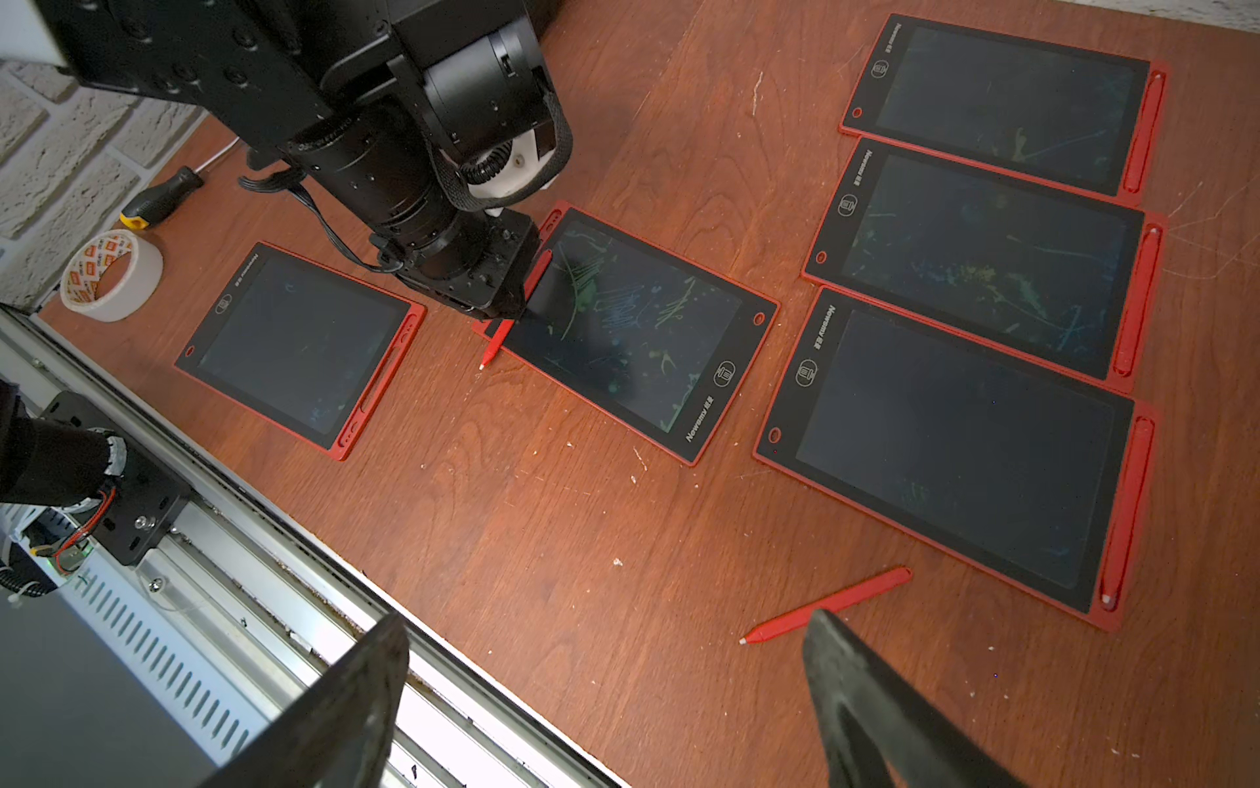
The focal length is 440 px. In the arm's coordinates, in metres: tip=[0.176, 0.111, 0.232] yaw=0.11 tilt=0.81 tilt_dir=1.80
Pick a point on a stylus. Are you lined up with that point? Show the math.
Stylus: at (868, 589)
Spot straight below the gripper: (653, 584)
Error right in the image ~ 0.138 m
Error up in the image ~ 0.001 m
Image right, in the arm's axes = (cos(yaw), sin(yaw)) = (cos(0.11), sin(0.11)) = (0.994, 0.110)
Image up, in the arm's axes = (-sin(yaw), cos(yaw)) = (-0.110, 0.994)
Move = error right * image right + error up * image up = 0.138 * (0.994, 0.110) + 0.001 * (-0.110, 0.994) = (0.137, 0.016) m
Target = tip + move = (0.176, 0.111) + (0.137, 0.016) = (0.313, 0.127) m
Length of the move = sqrt(0.137**2 + 0.016**2) = 0.138 m
Lined up (within 0.02 m)? 0.138 >= 0.02, so no
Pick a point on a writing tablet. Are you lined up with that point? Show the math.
Writing tablet: at (1017, 261)
Spot straight below the gripper: (653, 584)
Error right in the image ~ 0.282 m
Error up in the image ~ 0.219 m
Image right, in the arm's axes = (cos(yaw), sin(yaw)) = (cos(0.11), sin(0.11)) = (0.994, 0.110)
Image up, in the arm's axes = (-sin(yaw), cos(yaw)) = (-0.110, 0.994)
Move = error right * image right + error up * image up = 0.282 * (0.994, 0.110) + 0.219 * (-0.110, 0.994) = (0.256, 0.249) m
Target = tip + move = (0.176, 0.111) + (0.256, 0.249) = (0.432, 0.360) m
Length of the move = sqrt(0.256**2 + 0.249**2) = 0.357 m
Lined up (within 0.02 m)? 0.357 >= 0.02, so no
